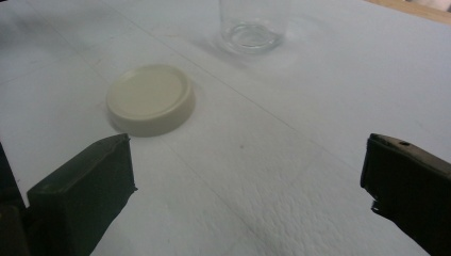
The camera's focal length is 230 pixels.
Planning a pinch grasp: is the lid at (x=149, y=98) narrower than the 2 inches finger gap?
no
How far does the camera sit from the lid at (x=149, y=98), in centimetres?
21.7 centimetres
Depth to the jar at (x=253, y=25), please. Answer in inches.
12.9 inches
